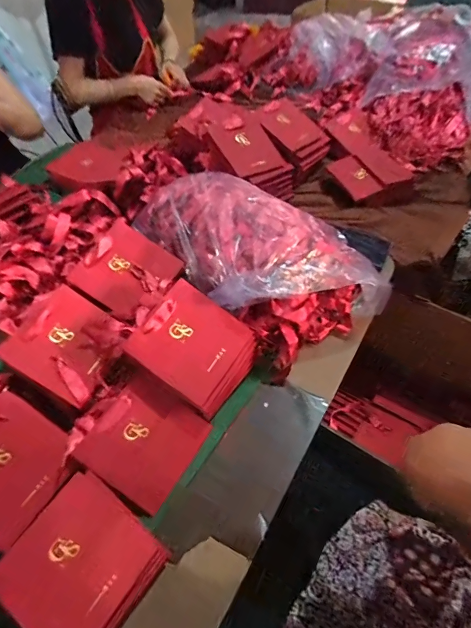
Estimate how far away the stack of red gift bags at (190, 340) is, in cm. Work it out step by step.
Edge pixels: (151, 313), (240, 384)
Physical size ≈ 17.2 cm
Apparent size = √((240 - 151)² + (384 - 313)²) = 114 px
Focal length ≈ 380 px
Distance = focal length × physical size / apparent size = 380 × 17.2 / 114 = 57.3 cm
